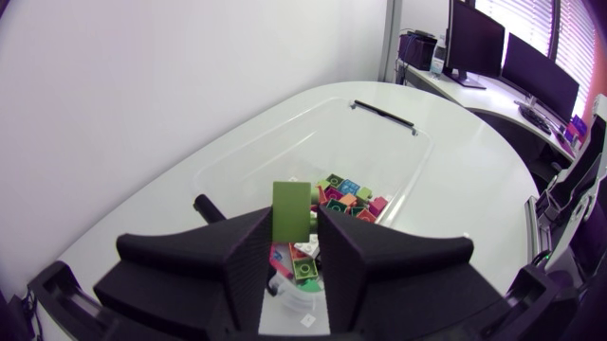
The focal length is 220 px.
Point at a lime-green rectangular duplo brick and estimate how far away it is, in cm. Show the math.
Pixel: (291, 194)
Edges: (291, 182), (291, 242)
Size in the image = 242 - 182 = 60 px
Real size ≈ 2.8 cm
Depth = focal length × real size / size in the image = 220 × 2.8 / 60 = 10.3 cm
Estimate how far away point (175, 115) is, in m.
0.458
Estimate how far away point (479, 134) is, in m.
0.584
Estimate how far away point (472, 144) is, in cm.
53.9
